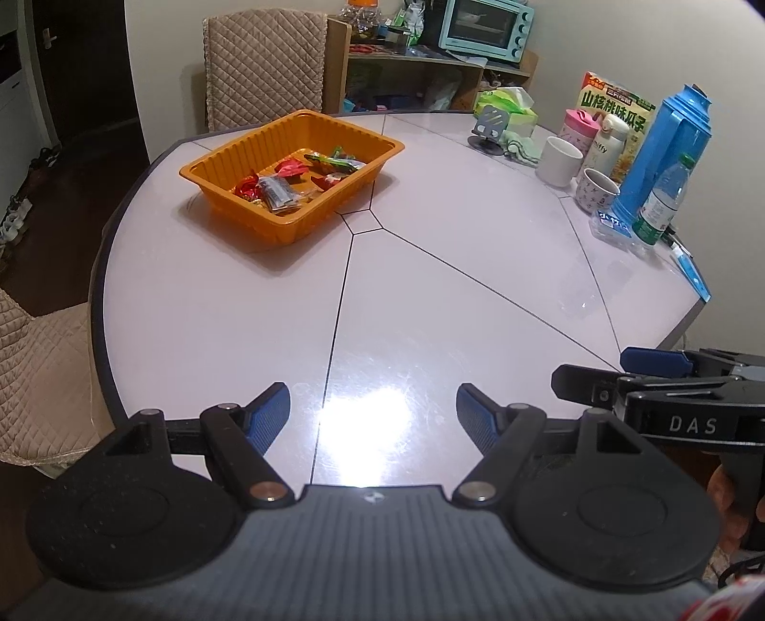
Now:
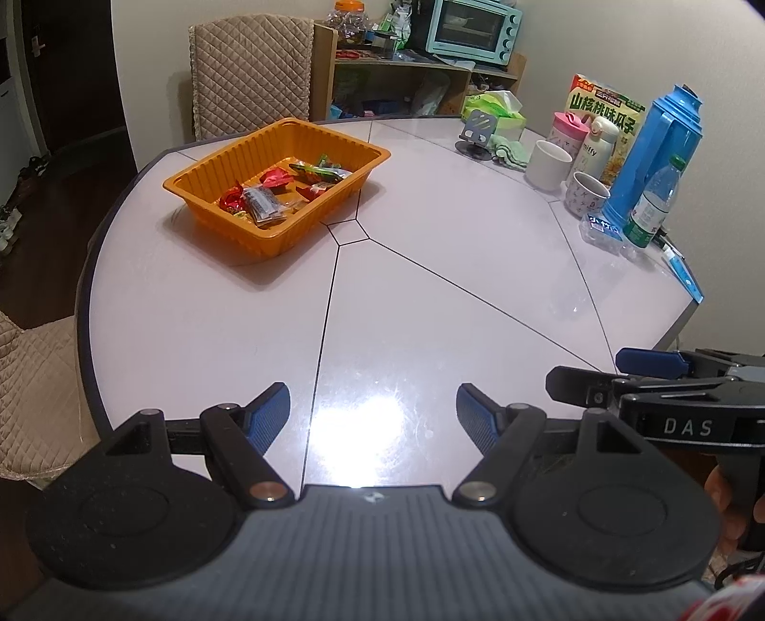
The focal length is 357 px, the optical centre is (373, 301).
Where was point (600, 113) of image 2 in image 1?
[611, 111]
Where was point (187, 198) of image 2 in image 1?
[203, 185]
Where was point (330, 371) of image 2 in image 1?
[343, 356]
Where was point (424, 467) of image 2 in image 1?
[434, 454]
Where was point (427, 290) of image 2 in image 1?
[439, 280]
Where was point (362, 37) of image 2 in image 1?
[375, 32]
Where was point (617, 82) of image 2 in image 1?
[628, 81]
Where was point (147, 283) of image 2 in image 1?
[162, 269]
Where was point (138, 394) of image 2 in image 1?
[151, 376]
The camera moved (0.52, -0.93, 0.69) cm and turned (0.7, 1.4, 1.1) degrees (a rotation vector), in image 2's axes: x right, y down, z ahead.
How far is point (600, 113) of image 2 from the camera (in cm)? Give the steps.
Same point in image 1: (611, 111)
Lens distortion: too large to triangulate
Depth ≈ 64.4 cm
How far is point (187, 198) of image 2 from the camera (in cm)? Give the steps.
Same point in image 1: (203, 185)
Lens distortion: too large to triangulate
Depth ≈ 39.0 cm
